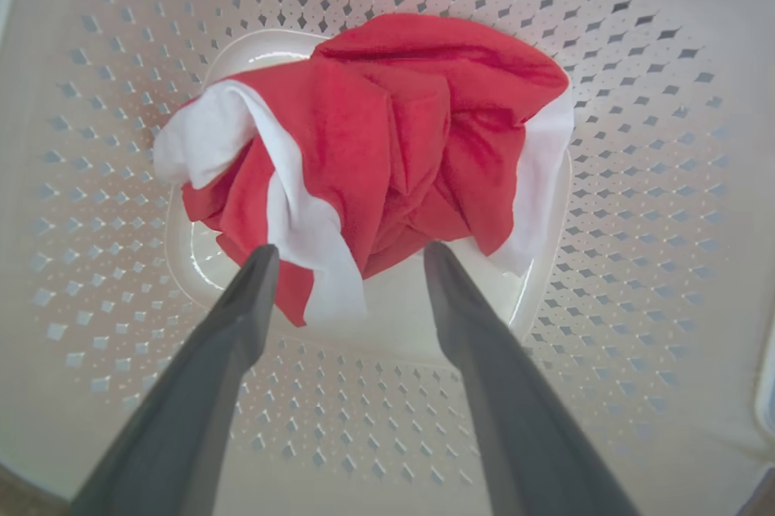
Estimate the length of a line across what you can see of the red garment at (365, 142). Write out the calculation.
Physical size: about 14.1 cm
Edges: (338, 35), (397, 262)
Size in the image = sqrt((397 - 338)^2 + (262 - 35)^2) = 235 px
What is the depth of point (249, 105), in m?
0.16
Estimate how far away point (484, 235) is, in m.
0.24
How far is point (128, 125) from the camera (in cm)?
17.8
